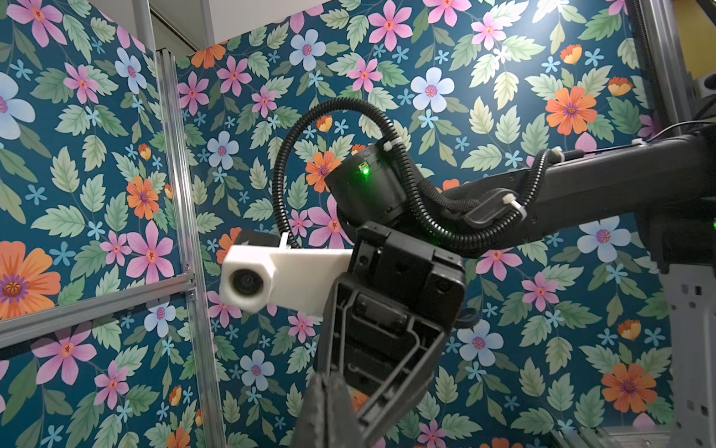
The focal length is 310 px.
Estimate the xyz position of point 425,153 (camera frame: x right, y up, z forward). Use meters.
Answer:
(0.140, 0.141, 0.672)

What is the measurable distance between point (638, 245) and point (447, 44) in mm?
518

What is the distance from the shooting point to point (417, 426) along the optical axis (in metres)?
0.685

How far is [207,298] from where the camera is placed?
28.83 inches

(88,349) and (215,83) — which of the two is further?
(215,83)

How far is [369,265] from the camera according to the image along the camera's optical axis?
0.630ft

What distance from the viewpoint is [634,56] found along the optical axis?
628mm

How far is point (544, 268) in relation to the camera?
65.3 cm

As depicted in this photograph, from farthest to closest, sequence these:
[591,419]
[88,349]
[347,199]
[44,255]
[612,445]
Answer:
[591,419] → [612,445] → [88,349] → [44,255] → [347,199]

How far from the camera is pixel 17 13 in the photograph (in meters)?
0.417

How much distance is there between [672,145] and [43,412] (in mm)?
785

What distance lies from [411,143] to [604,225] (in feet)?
1.303

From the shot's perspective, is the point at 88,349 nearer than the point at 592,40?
Yes

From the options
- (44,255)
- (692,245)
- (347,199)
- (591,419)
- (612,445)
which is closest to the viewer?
(347,199)

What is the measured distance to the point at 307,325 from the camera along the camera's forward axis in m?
0.705

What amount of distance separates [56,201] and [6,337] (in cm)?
20.1

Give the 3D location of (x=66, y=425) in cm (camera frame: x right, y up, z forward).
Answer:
(-43.3, -28.1, 41.8)

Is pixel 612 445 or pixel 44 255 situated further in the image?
pixel 612 445

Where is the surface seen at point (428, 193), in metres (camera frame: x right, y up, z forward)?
(0.058, 0.024, 0.265)

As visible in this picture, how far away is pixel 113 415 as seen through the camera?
1.604 feet

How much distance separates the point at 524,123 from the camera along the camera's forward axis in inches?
25.59

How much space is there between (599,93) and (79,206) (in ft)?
3.190

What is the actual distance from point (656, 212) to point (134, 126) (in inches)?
33.86
